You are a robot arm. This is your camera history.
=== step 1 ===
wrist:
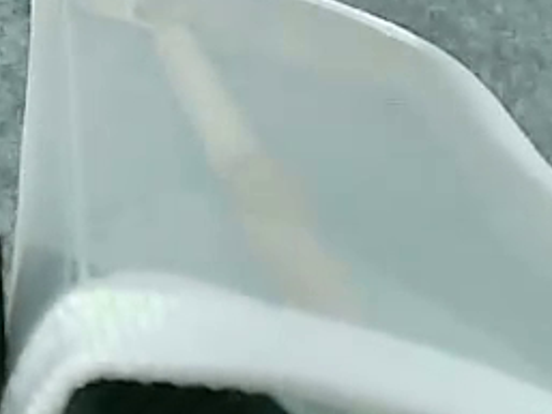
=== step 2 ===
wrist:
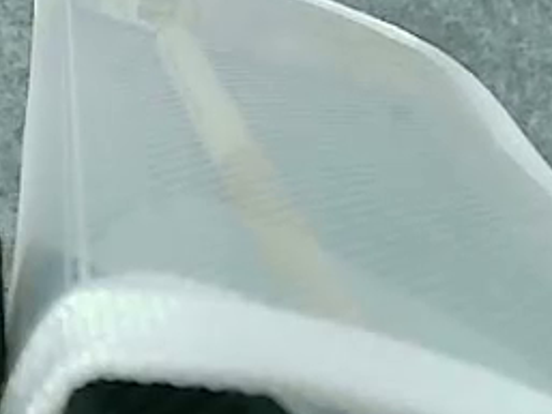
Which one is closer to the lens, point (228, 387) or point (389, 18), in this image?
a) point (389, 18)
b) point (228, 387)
b)
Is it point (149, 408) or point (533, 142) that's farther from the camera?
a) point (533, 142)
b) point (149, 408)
a)
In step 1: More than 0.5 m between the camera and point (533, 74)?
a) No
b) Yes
a)
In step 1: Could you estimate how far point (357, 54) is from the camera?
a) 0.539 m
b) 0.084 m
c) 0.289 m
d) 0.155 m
c)
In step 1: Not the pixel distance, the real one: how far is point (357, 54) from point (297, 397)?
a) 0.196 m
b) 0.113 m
a)
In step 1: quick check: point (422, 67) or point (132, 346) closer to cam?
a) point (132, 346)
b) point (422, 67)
a)
